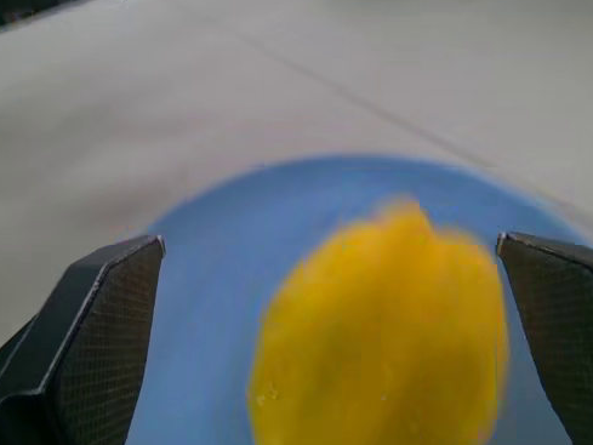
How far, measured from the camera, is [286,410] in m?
0.111

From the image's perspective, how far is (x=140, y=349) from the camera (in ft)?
0.274

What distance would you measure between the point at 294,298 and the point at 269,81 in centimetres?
25.5

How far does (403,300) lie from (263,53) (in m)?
0.311

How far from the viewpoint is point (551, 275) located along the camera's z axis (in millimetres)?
87

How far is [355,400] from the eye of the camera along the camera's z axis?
110mm

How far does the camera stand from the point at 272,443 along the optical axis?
0.115 m

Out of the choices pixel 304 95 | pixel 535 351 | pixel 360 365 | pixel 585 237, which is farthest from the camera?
pixel 304 95

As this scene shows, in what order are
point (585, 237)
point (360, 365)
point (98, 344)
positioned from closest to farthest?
point (98, 344), point (360, 365), point (585, 237)

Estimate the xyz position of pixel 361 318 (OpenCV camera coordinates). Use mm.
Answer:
(16, 24, 121)

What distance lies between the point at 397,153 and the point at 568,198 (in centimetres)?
8.4

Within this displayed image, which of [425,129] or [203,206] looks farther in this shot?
[425,129]

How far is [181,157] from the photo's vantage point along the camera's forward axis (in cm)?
28.9

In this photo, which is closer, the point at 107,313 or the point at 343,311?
the point at 107,313

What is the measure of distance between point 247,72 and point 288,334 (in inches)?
11.30

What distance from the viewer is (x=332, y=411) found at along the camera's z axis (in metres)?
0.109

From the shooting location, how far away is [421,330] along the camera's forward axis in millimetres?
120

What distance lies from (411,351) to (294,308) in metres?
0.030

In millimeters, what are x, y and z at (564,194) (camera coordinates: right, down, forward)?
(119, -12, 222)

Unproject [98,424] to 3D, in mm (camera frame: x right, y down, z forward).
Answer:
(-28, 29, 66)

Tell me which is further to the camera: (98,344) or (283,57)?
(283,57)

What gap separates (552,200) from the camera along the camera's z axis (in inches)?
8.68

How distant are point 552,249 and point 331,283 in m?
0.056
